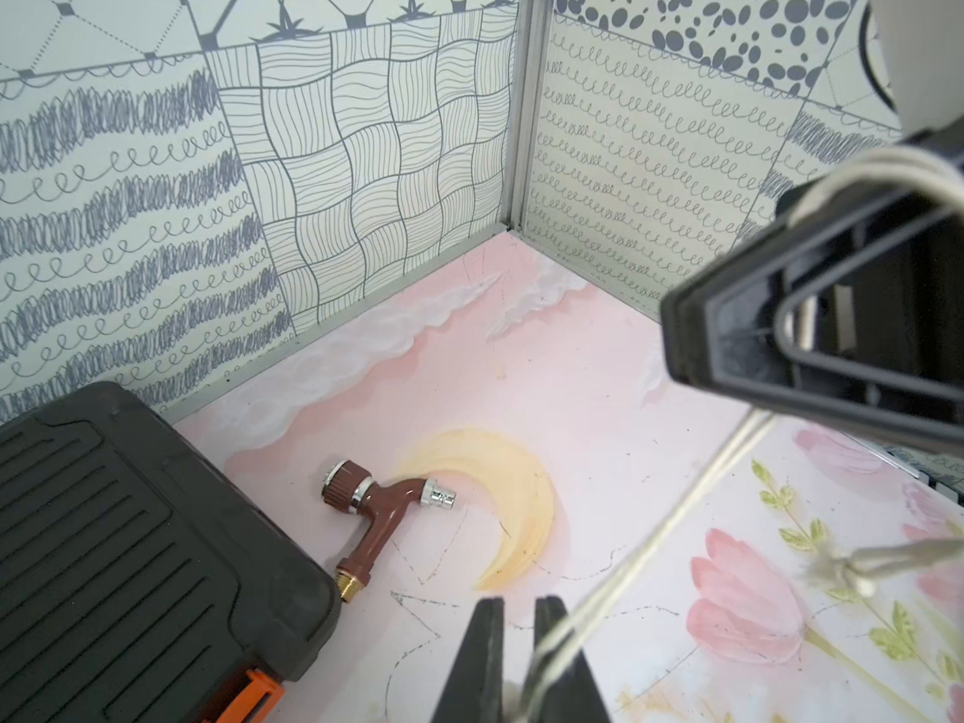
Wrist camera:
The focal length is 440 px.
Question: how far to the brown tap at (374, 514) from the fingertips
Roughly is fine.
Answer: approximately 12 inches

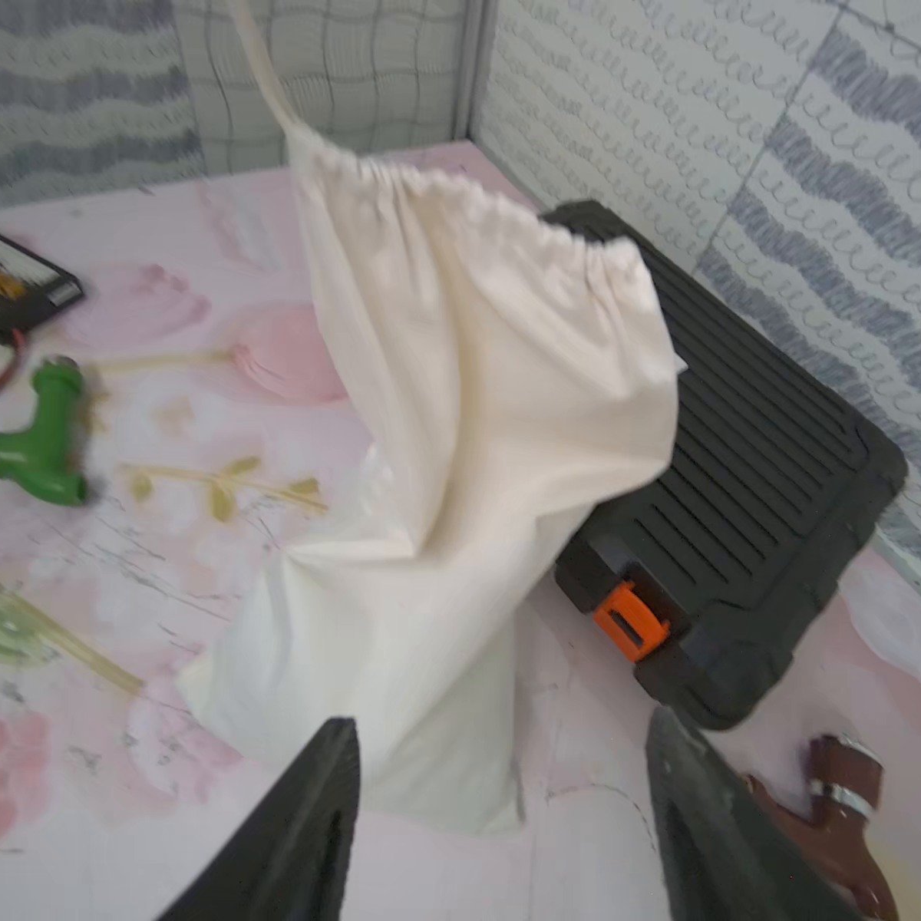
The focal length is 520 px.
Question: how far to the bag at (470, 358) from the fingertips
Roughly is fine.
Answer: approximately 5 inches

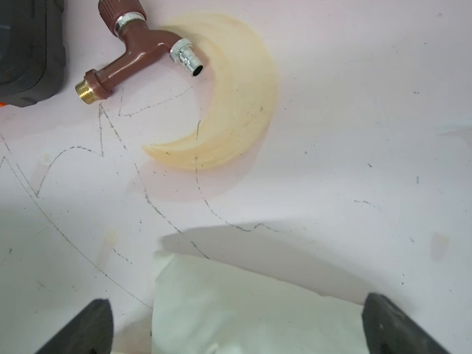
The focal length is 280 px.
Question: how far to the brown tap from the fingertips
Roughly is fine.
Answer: approximately 9 inches

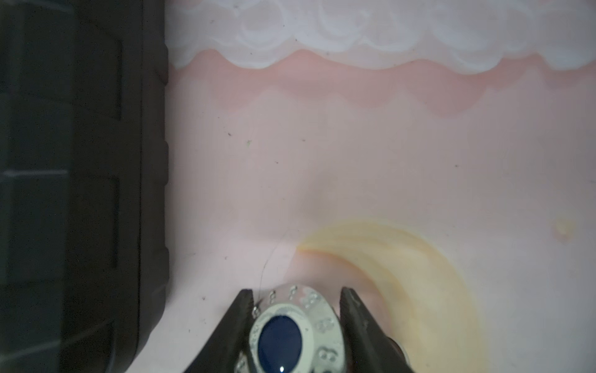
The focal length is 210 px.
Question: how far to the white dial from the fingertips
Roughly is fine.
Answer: approximately 1 inch

